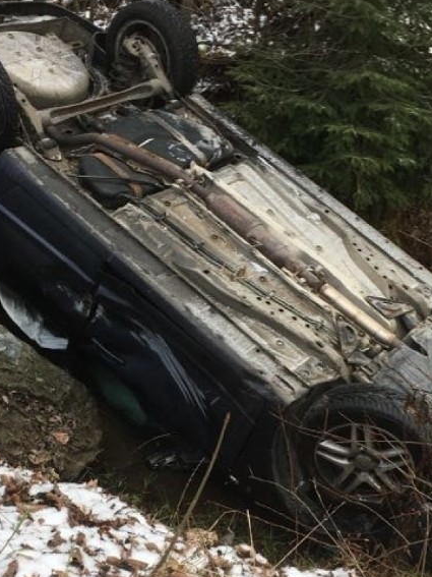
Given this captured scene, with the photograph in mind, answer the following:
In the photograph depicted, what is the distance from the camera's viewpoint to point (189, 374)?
4.11 meters

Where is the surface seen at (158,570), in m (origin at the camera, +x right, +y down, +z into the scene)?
(-0.21, 1.03, 2.93)

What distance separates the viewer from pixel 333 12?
19.9 feet

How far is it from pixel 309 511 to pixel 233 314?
105cm

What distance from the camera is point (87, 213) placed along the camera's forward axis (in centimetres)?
440

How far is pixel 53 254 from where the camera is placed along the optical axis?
4.43 m

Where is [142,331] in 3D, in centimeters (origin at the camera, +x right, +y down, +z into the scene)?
(-38, 22, 422)

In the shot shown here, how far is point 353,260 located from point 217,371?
1.25m

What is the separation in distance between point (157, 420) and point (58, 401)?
1.87 ft

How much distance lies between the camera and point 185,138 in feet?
16.5

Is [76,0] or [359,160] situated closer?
[359,160]

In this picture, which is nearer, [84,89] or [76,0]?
[84,89]

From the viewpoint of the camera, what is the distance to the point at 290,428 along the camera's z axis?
12.8 ft

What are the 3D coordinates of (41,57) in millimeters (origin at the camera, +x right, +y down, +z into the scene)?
(-1096, -1436, 5344)

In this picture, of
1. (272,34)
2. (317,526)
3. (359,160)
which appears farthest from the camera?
(272,34)

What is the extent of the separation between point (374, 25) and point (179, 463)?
3.38 meters

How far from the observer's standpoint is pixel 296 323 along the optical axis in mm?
4233

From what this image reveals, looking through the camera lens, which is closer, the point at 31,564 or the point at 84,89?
the point at 31,564

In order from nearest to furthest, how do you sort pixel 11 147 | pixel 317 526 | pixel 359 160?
pixel 317 526
pixel 11 147
pixel 359 160

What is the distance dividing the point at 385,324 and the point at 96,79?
2.63 metres

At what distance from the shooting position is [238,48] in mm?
6773

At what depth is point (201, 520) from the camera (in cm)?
453

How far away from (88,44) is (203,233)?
2.21 meters
